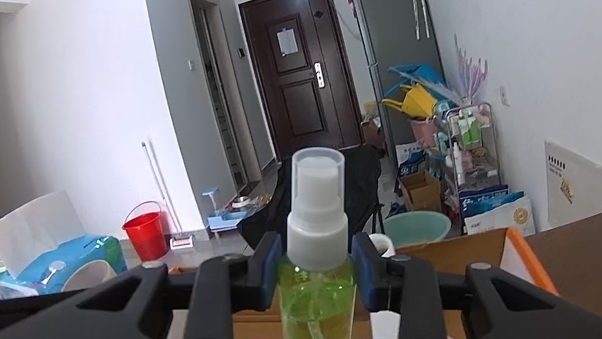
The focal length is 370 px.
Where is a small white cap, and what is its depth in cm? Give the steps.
Position in the image: (316, 219)
Endpoints: (317, 271), (319, 148)
Apparent size = √((319 − 317)² + (271 − 148)²) = 123 px
Physical size ≈ 4.0 cm
Depth = focal length × physical size / apparent size = 370 × 4.0 / 123 = 12.0 cm
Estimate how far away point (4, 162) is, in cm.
284.4
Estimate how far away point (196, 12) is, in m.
3.392
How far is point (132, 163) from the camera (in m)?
2.609
